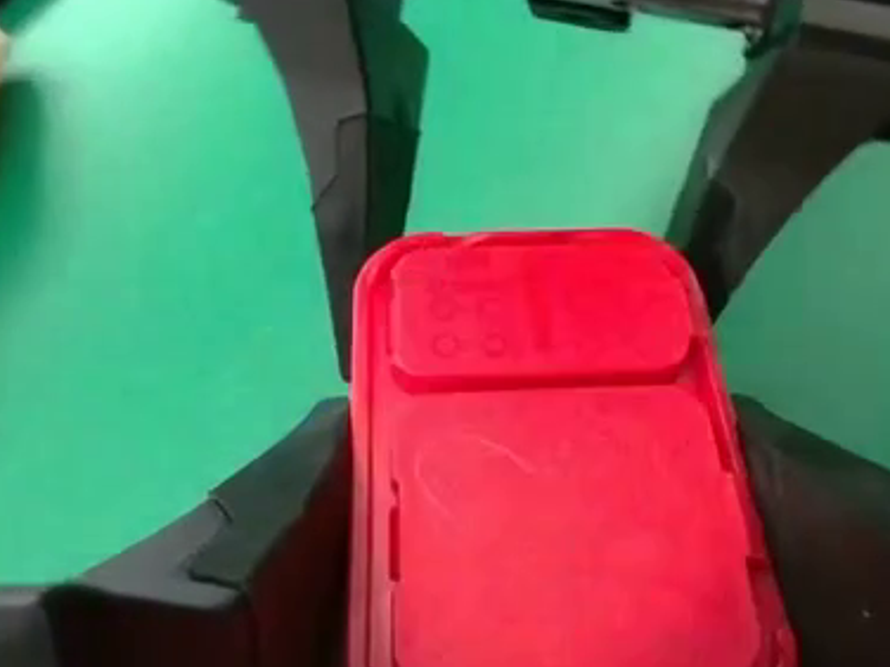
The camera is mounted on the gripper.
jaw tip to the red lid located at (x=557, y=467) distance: 0.7 in
